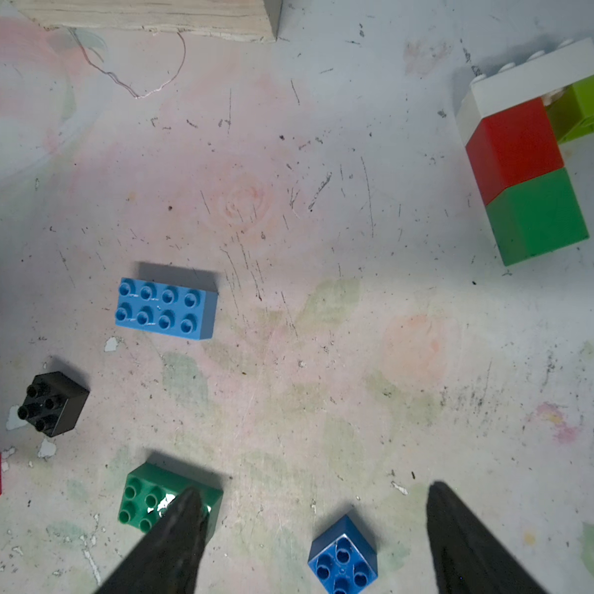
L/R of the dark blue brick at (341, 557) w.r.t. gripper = right
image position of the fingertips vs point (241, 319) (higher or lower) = lower
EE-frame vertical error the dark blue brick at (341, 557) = 0.134 m down
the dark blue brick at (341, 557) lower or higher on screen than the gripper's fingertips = lower
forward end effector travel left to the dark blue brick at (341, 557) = 0.059 m
